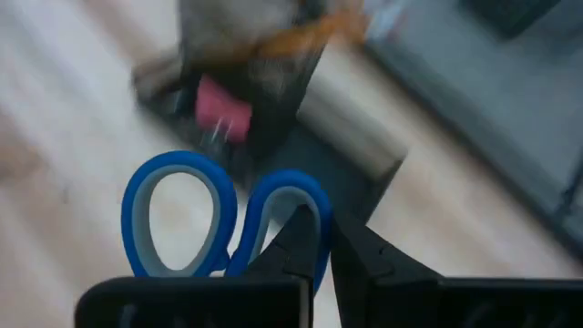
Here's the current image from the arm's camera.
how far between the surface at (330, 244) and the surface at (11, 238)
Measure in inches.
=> 8.4in.
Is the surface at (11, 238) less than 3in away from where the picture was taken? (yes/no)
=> No.
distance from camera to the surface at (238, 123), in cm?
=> 24.2cm.
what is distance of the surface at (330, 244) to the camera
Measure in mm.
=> 91mm.
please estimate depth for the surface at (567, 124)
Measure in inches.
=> 57.3in.
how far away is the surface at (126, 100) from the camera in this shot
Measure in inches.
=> 9.7in.
